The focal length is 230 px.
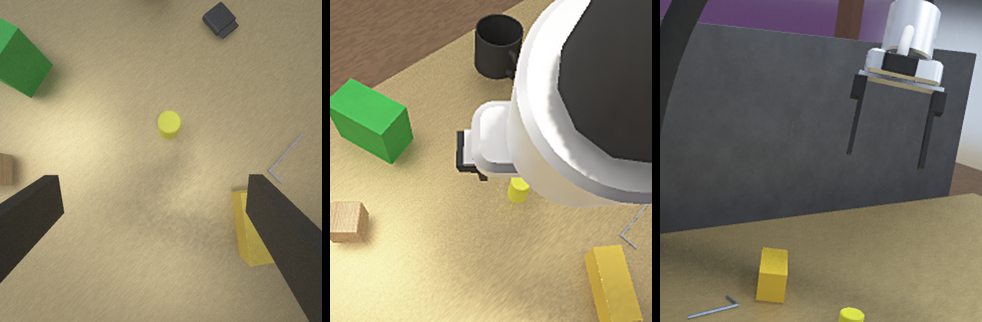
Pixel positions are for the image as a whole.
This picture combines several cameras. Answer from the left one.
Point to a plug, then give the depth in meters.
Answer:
(220,20), 0.346 meters

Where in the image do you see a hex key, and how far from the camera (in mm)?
[281, 158], 336 mm

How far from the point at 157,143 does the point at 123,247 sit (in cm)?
15.6

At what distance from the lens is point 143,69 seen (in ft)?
1.159

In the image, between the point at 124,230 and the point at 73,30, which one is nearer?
the point at 124,230

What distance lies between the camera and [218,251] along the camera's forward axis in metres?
0.330

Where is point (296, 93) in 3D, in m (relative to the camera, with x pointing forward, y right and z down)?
(0.349, 0.215, -0.107)

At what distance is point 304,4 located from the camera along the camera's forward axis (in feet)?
1.187

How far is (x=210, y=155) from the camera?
1.121ft

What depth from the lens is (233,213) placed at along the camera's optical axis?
1.097 ft

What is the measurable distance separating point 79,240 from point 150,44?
1.010 feet

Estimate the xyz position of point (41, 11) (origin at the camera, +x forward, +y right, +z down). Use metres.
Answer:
(0.361, -0.178, -0.223)

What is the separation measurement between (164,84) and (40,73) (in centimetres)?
17.5

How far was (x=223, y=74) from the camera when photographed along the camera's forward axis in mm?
352

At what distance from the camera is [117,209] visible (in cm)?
33.6

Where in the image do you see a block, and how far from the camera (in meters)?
(248, 233), 0.290 meters

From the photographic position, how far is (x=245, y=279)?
12.84 inches

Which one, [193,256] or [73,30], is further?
[73,30]

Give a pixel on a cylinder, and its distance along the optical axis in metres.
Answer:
(169, 125), 0.297 metres

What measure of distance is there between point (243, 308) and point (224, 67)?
1.180 ft
